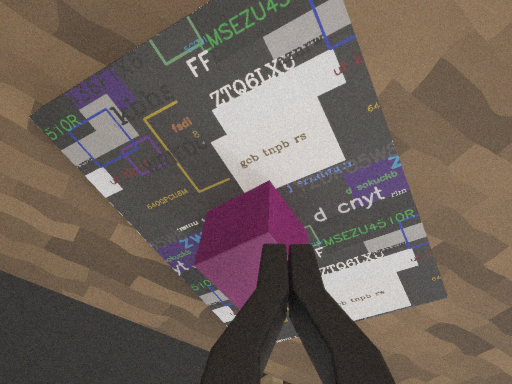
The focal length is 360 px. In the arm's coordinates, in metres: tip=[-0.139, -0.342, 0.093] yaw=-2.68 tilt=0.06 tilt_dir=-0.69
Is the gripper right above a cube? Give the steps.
Cube: at (244, 239)
Going straight down, the gripper lands at: (282, 164)
Offset right in the image ≈ -0.018 m
Offset up in the image ≈ -0.017 m
Image right, in the arm's axes = (cos(yaw), sin(yaw)) = (cos(-2.68), sin(-2.68)) = (-0.895, -0.445)
Image up, in the arm's axes = (-sin(yaw), cos(yaw)) = (0.445, -0.895)
Move = offset right × image right + offset up × image up = -0.018 × (-0.895, -0.445) + (-0.017) × (0.445, -0.895) = (0.009, 0.023) m
Target = tip + move = (-0.139, -0.342) + (0.009, 0.023) = (-0.130, -0.319) m
Length of the move = √(0.009² + 0.023²) = 0.025 m
Lined up (within 0.02 m)? 0.025 ≥ 0.02, so no
